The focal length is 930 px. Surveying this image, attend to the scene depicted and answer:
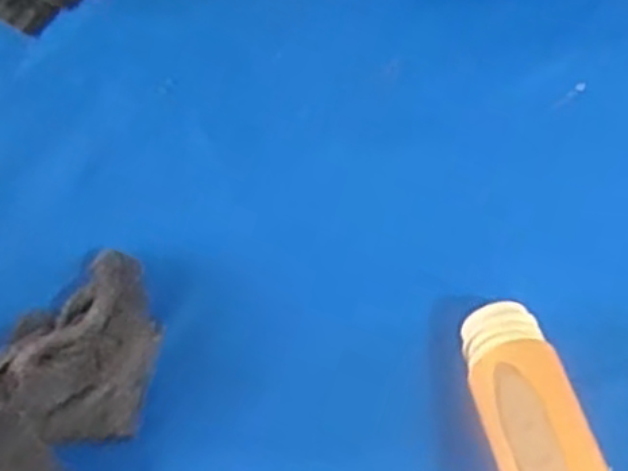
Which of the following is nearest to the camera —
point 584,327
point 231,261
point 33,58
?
point 584,327

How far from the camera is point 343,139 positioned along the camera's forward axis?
1.399 feet

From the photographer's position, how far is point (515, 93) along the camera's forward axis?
424 millimetres

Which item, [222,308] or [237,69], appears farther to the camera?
[237,69]

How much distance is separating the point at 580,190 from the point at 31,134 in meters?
0.25

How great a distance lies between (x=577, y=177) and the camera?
40.3cm

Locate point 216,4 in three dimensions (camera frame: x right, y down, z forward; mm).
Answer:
(-46, -111, 459)

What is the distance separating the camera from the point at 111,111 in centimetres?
44.3

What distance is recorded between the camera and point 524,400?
32.0 cm

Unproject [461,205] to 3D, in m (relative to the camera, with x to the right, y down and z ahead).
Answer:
(0.065, -0.013, 0.406)

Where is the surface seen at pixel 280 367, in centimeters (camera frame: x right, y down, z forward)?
(-1.3, 5.5, 38.9)

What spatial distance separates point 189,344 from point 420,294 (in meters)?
0.10

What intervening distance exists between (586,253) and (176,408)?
0.18 m

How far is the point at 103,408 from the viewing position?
0.37 metres

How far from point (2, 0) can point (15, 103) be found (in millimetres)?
63

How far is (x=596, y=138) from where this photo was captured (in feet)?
1.34

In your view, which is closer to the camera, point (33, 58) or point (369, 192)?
point (369, 192)

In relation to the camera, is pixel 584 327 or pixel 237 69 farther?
pixel 237 69

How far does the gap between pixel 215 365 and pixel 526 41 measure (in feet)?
0.68

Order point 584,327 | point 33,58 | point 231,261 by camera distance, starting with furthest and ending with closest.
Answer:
point 33,58 → point 231,261 → point 584,327

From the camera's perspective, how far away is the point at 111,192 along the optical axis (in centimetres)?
42.5

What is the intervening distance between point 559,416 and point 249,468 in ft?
0.42

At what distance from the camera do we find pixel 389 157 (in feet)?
1.38
